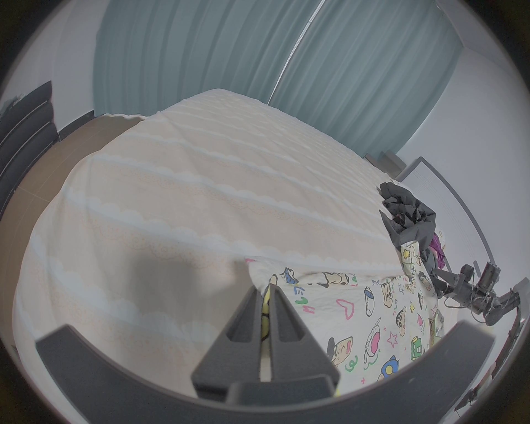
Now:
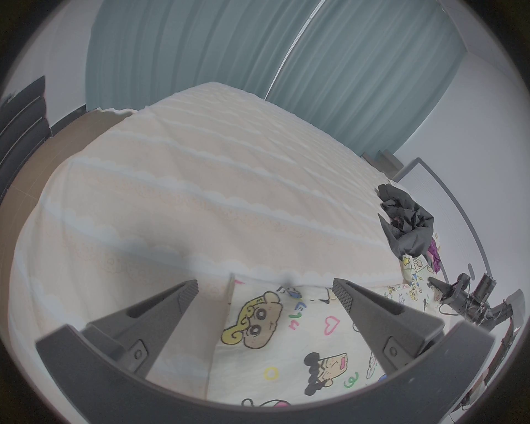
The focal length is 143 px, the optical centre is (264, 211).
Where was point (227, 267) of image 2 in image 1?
[239, 246]
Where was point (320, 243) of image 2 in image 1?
[321, 231]
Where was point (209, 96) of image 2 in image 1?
[216, 102]
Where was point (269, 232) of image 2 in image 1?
[275, 219]
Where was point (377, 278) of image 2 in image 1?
[378, 267]
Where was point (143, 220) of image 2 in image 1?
[165, 206]
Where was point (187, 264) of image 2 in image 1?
[204, 242]
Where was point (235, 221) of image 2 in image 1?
[245, 209]
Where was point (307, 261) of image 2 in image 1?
[310, 246]
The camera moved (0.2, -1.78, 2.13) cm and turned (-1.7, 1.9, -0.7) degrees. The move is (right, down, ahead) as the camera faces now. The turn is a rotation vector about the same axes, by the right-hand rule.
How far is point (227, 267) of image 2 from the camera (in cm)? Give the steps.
Match in image 1: (239, 246)
Lens distortion: small
Without the rotation = (239, 246) rotated by (1.7, -1.9, 0.7) degrees = (234, 241)
Disparity in y = 241 − 267 = -26 px
Pixels from centre = 241 − 211 = 30 px
Depth = (focal length × move down − pixels from centre × move ahead) / disparity = (143 × (-1.78) − 30 × 2.13) / (-26) = (-254.54 − 63.9) / (-26) = -318.44 / (-26) = 12.2 cm
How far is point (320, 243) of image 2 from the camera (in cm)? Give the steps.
Match in image 1: (321, 231)
Lens distortion: small
Without the rotation = (321, 231) rotated by (1.7, -1.9, 0.7) degrees = (315, 227)
Disparity in y = 227 − 243 = -16 px
Pixels from centre = 227 − 211 = 16 px
Depth = (focal length × move down − pixels from centre × move ahead) / disparity = (143 × (-1.78) − 16 × 2.13) / (-16) = (-254.54 − 34.08) / (-16) = -288.62 / (-16) = 18.0 cm
